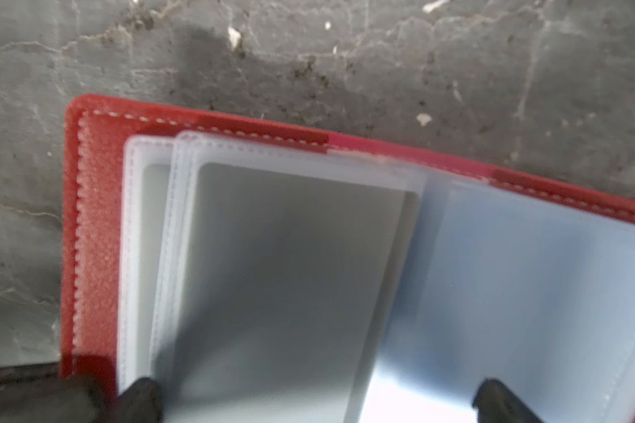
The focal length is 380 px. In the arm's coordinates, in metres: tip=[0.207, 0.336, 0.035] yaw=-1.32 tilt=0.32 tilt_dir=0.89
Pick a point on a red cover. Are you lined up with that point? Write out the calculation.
Red cover: pixel (93, 340)
Going straight down, the gripper lands at: (317, 396)
Gap right in the picture ≈ -0.055 m
Gap up in the picture ≈ 0.013 m
Picture right, in the arm's axes = (cos(yaw), sin(yaw)) = (cos(-1.32), sin(-1.32)) = (0.248, -0.969)
Picture up, in the arm's axes = (-sin(yaw), cos(yaw)) = (0.969, 0.248)
Move = gap right × picture right + gap up × picture up = -0.055 × (0.248, -0.969) + 0.013 × (0.969, 0.248) = (-0.001, 0.057) m
Goal = tip + move = (0.207, 0.336) + (-0.001, 0.057) = (0.206, 0.393) m
Length of the move = √((-0.001)² + 0.057²) = 0.057 m
Lined up (within 0.02 m)? 0.057 ≥ 0.02, so no
